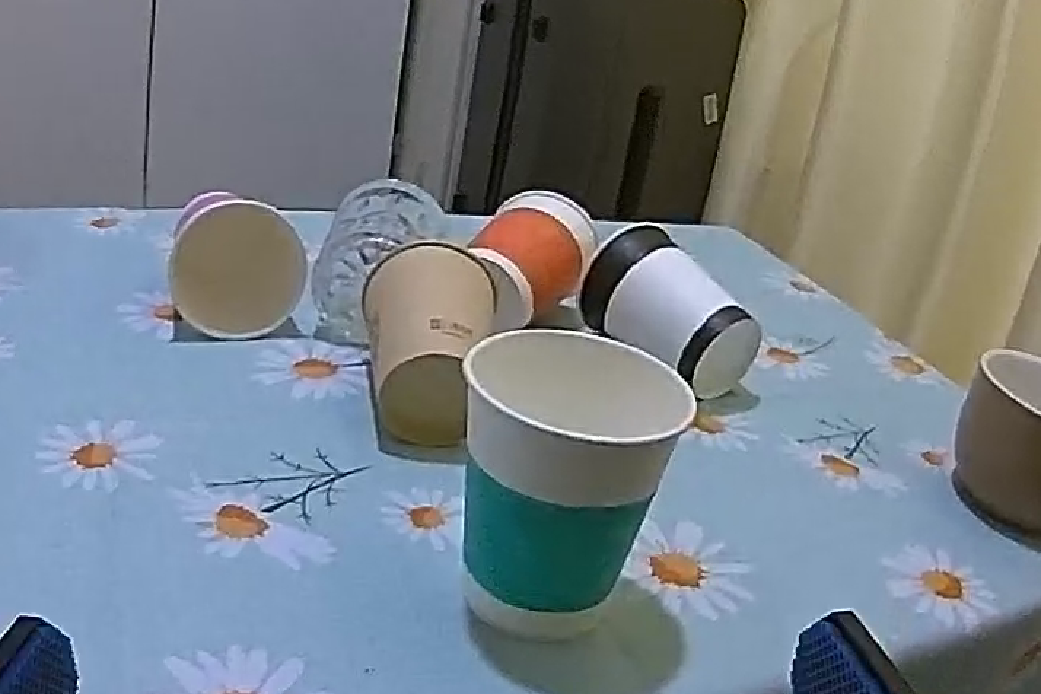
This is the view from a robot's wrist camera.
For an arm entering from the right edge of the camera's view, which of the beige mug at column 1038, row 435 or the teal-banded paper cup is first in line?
the beige mug
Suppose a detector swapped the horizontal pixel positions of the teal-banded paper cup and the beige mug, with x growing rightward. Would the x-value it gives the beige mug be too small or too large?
too small
